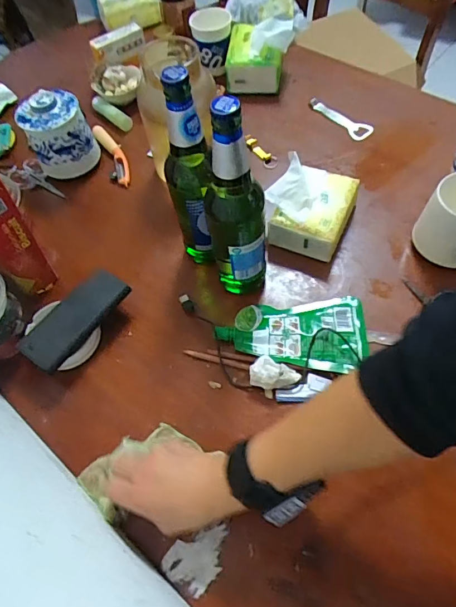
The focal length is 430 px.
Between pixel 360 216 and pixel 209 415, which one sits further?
pixel 360 216

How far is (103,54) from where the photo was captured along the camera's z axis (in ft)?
2.584

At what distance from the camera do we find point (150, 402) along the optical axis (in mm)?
528

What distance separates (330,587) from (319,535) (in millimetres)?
45

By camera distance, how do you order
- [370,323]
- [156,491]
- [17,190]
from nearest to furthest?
[156,491]
[370,323]
[17,190]

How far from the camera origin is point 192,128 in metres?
0.445

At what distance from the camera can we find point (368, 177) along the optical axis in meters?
0.684

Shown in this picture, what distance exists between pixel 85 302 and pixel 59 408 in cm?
13.5

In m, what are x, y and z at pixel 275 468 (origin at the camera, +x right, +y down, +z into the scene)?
(0.040, 0.139, 0.359)

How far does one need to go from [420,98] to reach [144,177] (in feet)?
1.622

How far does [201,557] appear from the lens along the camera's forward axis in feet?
1.436

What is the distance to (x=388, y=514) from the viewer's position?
439mm

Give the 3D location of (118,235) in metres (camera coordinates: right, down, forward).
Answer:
(-0.171, -0.106, 0.664)

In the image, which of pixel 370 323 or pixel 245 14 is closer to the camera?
pixel 370 323

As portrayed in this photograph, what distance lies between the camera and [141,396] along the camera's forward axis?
1.745 feet

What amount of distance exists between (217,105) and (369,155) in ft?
1.392

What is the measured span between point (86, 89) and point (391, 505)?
837 mm

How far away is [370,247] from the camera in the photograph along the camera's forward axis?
0.617m

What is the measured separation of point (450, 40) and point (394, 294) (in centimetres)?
174.7

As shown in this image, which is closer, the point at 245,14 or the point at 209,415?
the point at 209,415

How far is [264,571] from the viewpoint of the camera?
0.430 metres

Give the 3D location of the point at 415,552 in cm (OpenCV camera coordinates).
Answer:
(18.7, 24.8, 42.3)

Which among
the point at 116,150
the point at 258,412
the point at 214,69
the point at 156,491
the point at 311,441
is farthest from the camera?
the point at 214,69
